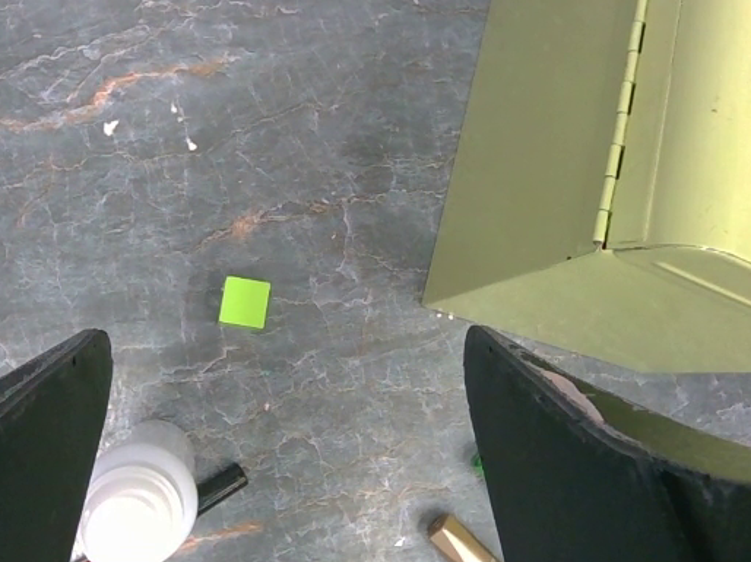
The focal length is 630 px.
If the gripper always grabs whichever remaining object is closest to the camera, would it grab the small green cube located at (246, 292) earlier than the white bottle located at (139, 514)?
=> no
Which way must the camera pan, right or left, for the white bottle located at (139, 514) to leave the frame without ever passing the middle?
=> right
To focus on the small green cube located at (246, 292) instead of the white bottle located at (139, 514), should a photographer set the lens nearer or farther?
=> farther
